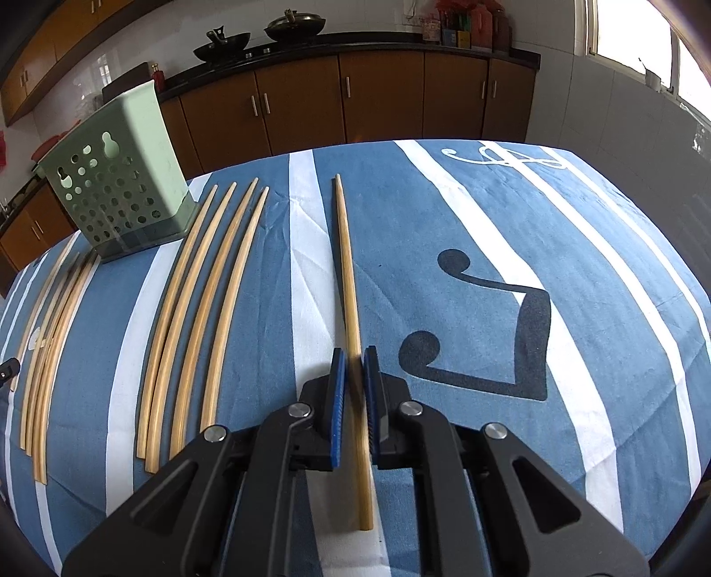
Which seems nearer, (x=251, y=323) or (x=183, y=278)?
(x=251, y=323)

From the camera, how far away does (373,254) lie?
0.582ft

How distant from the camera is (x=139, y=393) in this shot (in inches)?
4.59

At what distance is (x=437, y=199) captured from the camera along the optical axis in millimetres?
219

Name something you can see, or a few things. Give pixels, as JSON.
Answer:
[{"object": "green perforated utensil holder", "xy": [120, 195]}]

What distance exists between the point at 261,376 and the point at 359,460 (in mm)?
63

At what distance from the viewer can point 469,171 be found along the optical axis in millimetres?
257

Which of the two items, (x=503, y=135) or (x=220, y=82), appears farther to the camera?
(x=503, y=135)

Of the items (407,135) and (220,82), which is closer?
(220,82)

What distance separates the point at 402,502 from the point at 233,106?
139.6 cm

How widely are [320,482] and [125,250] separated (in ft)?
0.871

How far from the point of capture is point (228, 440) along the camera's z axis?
62 millimetres

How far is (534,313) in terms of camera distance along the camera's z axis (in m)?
0.139

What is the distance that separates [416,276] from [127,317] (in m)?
0.212

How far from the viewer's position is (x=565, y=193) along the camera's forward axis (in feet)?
0.772

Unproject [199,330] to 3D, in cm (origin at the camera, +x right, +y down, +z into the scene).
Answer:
(-9.1, 2.5, 14.0)

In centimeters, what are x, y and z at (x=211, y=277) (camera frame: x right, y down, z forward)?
(-9.6, -0.7, 16.6)

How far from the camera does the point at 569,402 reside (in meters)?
0.102
